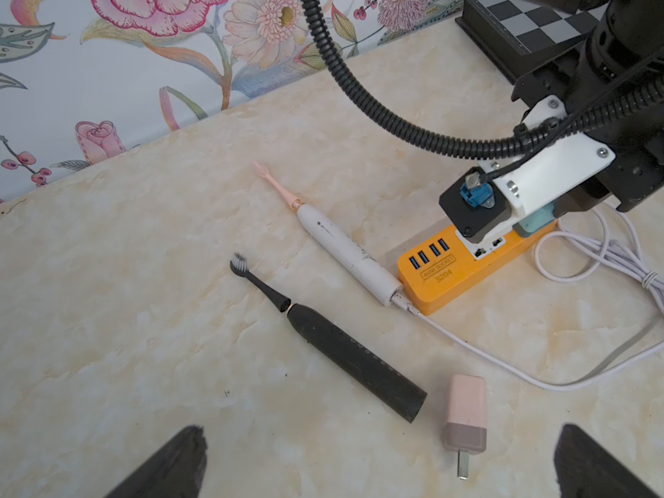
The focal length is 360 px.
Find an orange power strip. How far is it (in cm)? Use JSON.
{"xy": [442, 269], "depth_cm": 31.0}
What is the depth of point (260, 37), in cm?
45.7
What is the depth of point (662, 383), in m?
0.284
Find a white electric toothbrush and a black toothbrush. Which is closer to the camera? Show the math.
White electric toothbrush: pixel (353, 258), depth ~ 33.5 cm
Black toothbrush: pixel (385, 382), depth ~ 27.7 cm
Depths: 27.7 < 33.5
Closer to the camera: black toothbrush
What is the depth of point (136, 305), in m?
0.345
